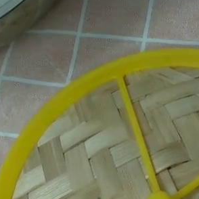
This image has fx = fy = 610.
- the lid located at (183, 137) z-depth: 367 mm
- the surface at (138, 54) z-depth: 413 mm
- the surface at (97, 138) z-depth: 386 mm
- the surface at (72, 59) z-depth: 442 mm
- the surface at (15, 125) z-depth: 433 mm
